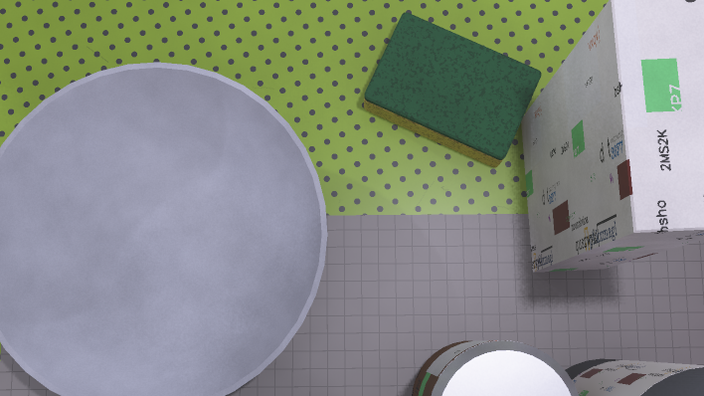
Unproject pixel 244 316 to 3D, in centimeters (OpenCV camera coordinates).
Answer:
(-5.9, 6.5, 48.8)

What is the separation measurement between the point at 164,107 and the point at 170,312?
0.114m

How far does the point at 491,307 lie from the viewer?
0.500 meters

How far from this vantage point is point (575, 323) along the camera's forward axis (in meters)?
0.498

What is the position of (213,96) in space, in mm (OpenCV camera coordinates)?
(-76, -56, 488)

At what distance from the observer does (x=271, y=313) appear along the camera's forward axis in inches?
18.82

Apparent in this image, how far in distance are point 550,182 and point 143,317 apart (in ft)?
0.762

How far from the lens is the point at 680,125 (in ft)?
1.061

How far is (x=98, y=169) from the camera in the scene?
50.6 centimetres

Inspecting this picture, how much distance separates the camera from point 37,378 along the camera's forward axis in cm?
45.3

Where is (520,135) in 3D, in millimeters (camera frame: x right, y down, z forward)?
(98, -36, 516)

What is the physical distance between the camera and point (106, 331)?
1.608ft

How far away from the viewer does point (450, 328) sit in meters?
0.498

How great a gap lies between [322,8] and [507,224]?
0.548 feet

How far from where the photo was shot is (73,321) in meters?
0.487

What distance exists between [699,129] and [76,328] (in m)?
0.334
